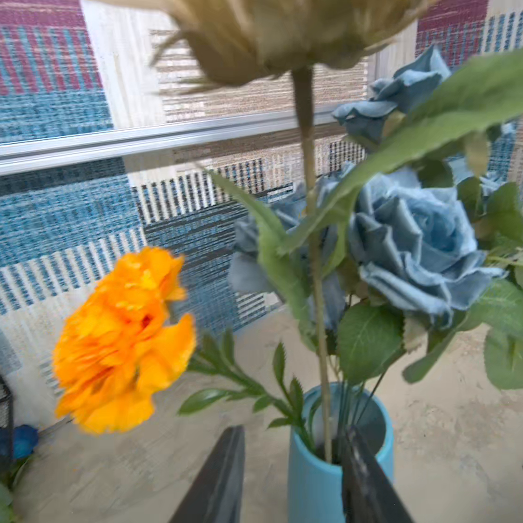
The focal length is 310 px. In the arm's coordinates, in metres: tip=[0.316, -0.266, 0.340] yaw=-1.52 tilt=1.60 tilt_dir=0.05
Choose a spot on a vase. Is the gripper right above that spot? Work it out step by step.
Vase: at (315, 478)
Where the gripper would land: below the picture
Gap right in the picture ≈ 0.008 m
Gap up in the picture ≈ 0.065 m
Picture right, in the arm's axes = (cos(yaw), sin(yaw)) = (cos(-1.52), sin(-1.52)) = (0.051, -0.999)
Picture up, in the arm's axes = (-sin(yaw), cos(yaw)) = (0.999, 0.051)
Move = gap right × picture right + gap up × picture up = 0.008 × (0.051, -0.999) + 0.065 × (0.999, 0.051) = (0.065, -0.005) m
Target = tip + move = (0.316, -0.266) + (0.065, -0.005) = (0.381, -0.271) m
Length of the move = √(0.065² + (-0.005)²) = 0.065 m
Lined up (within 0.02 m)? 0.065 ≥ 0.02, so no
